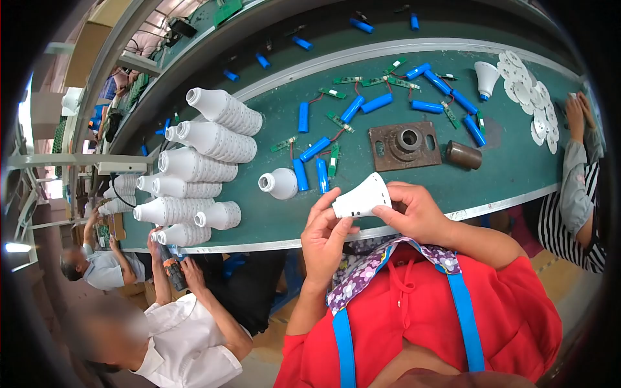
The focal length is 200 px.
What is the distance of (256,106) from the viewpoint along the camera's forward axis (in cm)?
43.5

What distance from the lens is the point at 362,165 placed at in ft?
1.215

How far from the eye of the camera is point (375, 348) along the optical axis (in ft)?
0.525

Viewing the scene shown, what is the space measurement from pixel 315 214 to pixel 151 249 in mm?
655

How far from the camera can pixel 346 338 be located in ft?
0.607

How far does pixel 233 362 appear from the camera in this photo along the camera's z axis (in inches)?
16.63

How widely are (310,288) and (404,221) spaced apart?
166 mm

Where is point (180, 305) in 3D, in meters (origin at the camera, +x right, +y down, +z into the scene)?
(-0.511, 0.407, 0.584)

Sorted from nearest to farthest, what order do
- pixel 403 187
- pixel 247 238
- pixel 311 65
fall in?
pixel 403 187 → pixel 311 65 → pixel 247 238

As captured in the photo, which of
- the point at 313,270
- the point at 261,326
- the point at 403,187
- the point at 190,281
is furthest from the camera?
the point at 261,326

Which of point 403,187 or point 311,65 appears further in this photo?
point 311,65

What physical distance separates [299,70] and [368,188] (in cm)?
33.6

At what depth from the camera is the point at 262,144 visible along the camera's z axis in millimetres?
438

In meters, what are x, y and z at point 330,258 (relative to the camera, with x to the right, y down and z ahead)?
(0.028, 0.075, 0.259)

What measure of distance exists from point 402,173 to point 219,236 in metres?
0.472

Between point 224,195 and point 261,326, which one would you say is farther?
point 261,326

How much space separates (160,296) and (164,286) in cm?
5.7

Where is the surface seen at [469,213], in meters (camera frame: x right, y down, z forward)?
(0.320, 0.021, 0.303)

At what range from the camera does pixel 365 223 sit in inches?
13.80

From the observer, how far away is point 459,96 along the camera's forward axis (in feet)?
0.918

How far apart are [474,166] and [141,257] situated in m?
1.740

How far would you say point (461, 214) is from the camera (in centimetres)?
30.9

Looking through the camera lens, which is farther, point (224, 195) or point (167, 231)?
point (224, 195)
